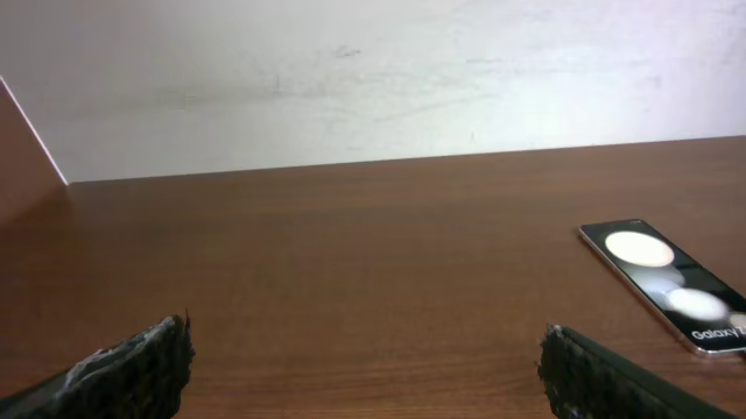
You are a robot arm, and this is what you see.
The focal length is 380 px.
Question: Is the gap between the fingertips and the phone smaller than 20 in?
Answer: yes

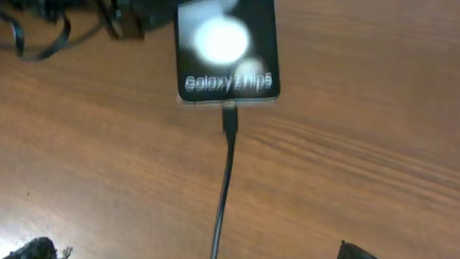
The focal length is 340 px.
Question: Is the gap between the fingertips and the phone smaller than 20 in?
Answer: yes

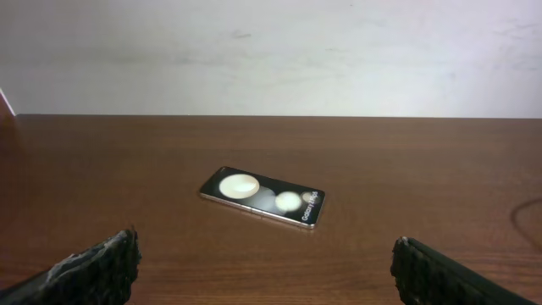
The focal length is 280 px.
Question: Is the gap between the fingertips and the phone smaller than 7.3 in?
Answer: no

